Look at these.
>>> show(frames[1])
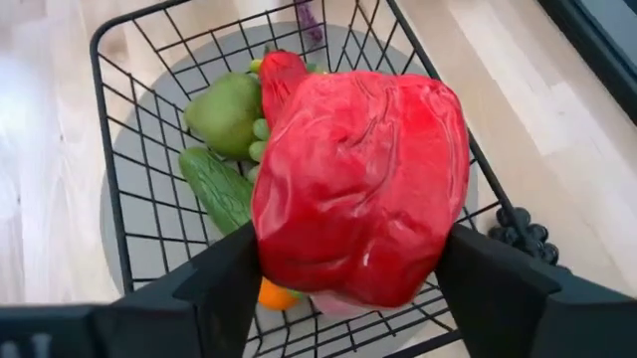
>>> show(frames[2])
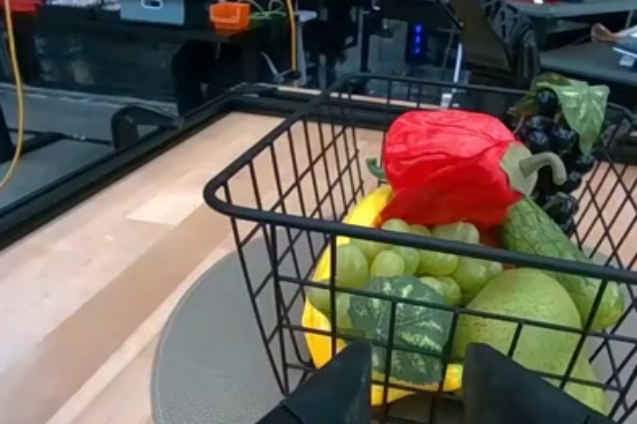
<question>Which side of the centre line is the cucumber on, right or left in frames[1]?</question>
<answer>left</answer>
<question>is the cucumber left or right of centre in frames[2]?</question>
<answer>right</answer>
